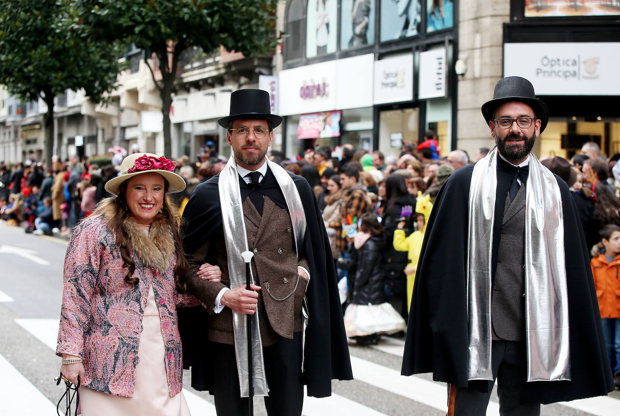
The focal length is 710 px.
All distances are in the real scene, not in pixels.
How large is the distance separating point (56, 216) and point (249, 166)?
53.1 ft

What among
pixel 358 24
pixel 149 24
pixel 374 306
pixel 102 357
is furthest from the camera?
pixel 358 24

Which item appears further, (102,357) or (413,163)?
(413,163)

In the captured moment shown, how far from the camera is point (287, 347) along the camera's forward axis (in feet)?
11.6

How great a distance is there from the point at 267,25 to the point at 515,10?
16.8 ft

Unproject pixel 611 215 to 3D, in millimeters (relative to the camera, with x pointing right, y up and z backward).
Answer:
(2872, -73, -6730)

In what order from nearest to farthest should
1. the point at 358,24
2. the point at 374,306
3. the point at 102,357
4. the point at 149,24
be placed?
the point at 102,357, the point at 374,306, the point at 149,24, the point at 358,24

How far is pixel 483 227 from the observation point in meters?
3.51

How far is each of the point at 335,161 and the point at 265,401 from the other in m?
8.53

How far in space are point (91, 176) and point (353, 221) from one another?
7787 millimetres

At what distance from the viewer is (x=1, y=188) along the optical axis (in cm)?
2470

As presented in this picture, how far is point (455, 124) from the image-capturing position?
14852mm

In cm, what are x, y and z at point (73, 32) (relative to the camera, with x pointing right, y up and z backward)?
(-487, 360, -1454)

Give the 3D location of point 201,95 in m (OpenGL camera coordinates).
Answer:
(-4.07, 4.19, -26.50)

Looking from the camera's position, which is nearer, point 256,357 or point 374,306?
point 256,357

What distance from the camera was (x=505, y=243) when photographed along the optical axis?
11.7ft

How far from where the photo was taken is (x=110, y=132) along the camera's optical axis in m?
36.2

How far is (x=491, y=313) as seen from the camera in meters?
3.48

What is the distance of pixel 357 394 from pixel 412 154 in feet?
19.6

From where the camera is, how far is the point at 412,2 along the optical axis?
637 inches

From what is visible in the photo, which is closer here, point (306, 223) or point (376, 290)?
point (306, 223)

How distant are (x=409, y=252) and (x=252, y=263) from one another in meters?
4.28

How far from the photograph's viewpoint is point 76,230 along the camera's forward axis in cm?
346
